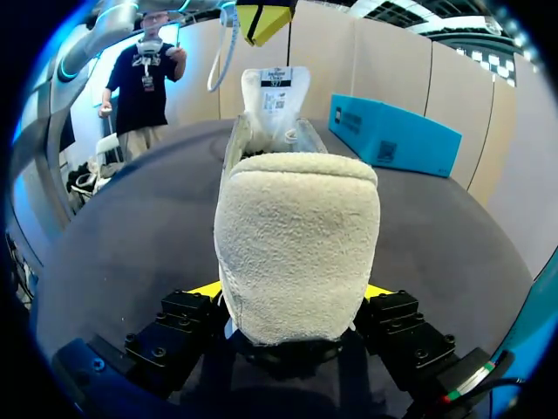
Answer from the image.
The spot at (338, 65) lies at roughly one thousand two hundred forty millimetres from the camera.
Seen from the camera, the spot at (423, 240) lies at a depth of one hundred ninety millimetres.
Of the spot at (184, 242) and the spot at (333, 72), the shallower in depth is the spot at (184, 242).
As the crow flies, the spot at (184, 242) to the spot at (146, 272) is fifty-six millimetres.
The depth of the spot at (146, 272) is one hundred thirty-three millimetres.
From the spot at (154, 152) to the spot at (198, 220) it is four hundred twenty-four millimetres.
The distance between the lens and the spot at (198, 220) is two hundred millimetres.
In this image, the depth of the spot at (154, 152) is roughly four hundred twenty millimetres.
